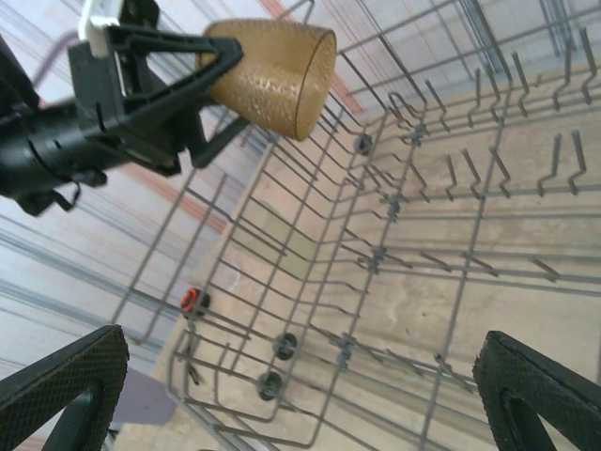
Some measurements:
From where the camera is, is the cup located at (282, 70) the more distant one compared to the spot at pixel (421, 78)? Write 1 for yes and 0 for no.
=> 0
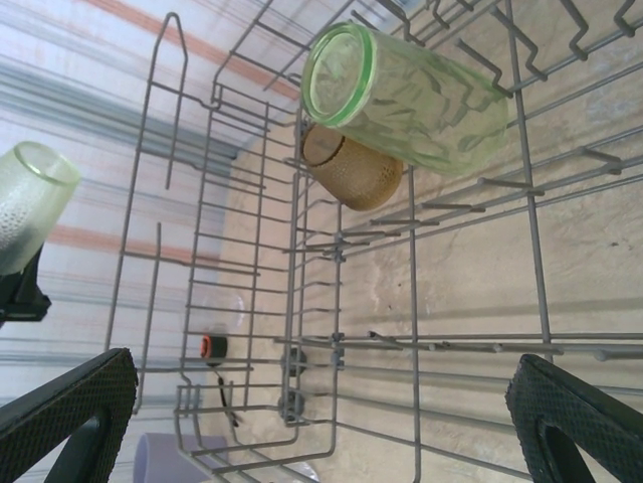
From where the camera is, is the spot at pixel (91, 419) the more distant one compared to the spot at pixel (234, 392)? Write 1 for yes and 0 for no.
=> 0
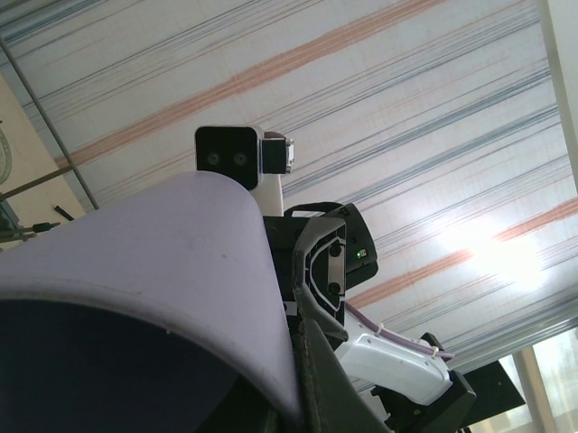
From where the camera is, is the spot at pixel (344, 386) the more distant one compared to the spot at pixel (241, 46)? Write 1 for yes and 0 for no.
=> 0
